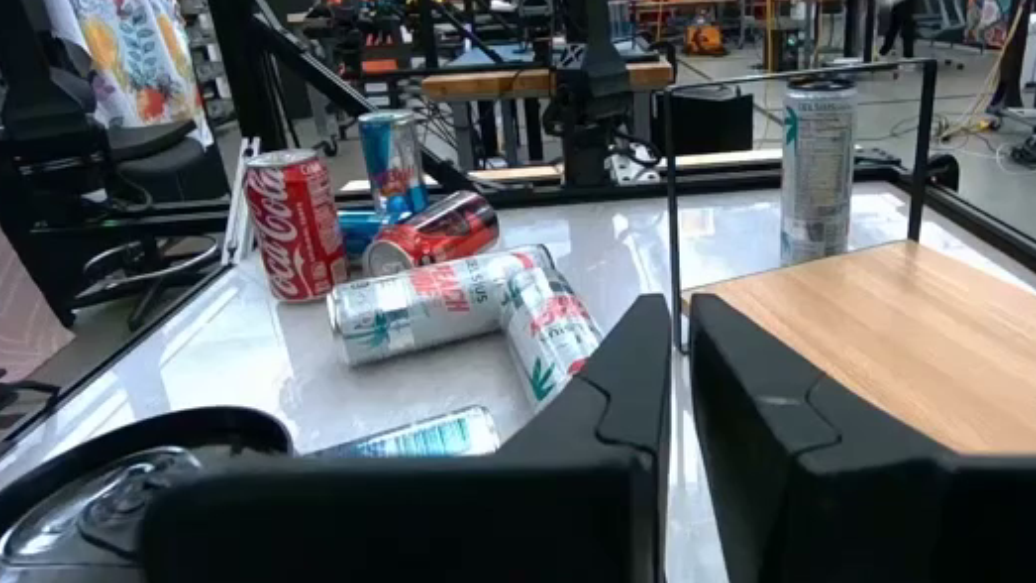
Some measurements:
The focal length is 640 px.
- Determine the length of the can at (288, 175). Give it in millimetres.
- Approximately 124 mm
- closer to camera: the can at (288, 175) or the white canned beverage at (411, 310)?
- The white canned beverage
